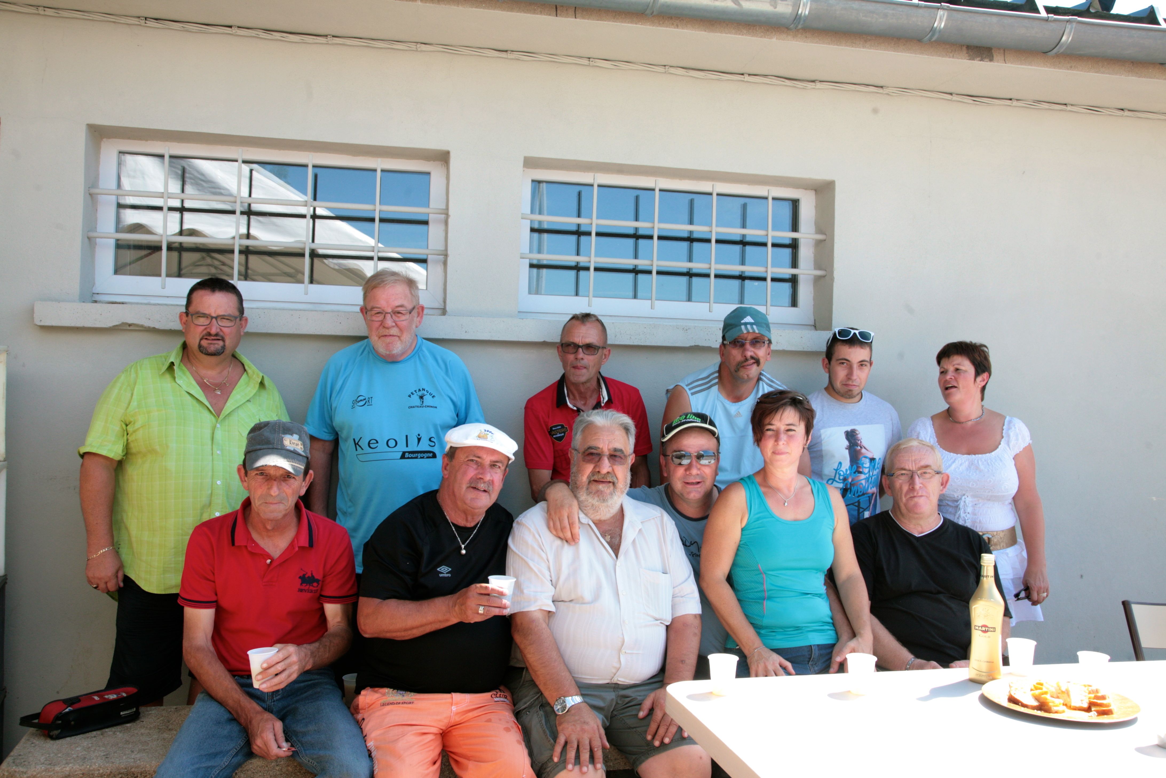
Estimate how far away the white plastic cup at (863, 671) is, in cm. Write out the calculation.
Edge pixels: (861, 652), (861, 695)
Actual span ≈ 10.7 cm
Span in pixels = 695 − 652 = 43 px
Focal length ≈ 780 px
Depth = focal length × actual span / span in pixels = 780 × 10.7 / 43 = 194.1 cm
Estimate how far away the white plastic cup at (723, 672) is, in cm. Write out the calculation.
Edge pixels: (723, 652), (723, 696)
Actual span ≈ 10.8 cm
Span in pixels = 696 − 652 = 44 px
Depth = focal length × actual span / span in pixels = 780 × 10.8 / 44 = 191.5 cm
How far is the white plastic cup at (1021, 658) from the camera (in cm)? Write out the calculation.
Edge pixels: (1021, 637), (1021, 675)
Actual span ≈ 10.4 cm
Span in pixels = 675 − 637 = 38 px
Depth = focal length × actual span / span in pixels = 780 × 10.4 / 38 = 213.5 cm
